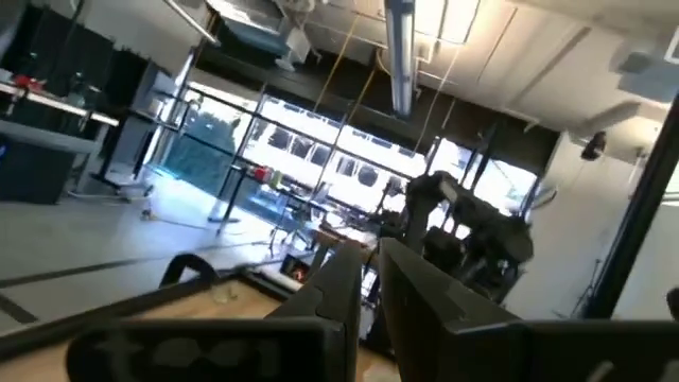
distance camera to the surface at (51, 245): 241.2 cm
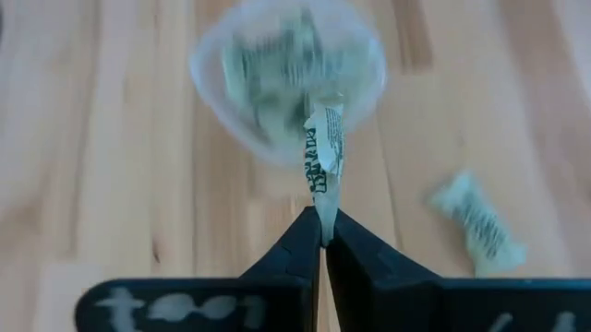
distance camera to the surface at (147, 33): 22.8 cm
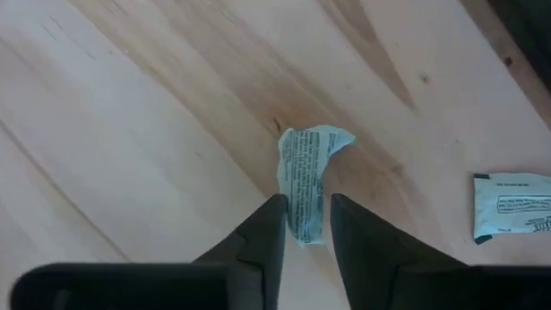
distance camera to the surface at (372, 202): 12.2 cm
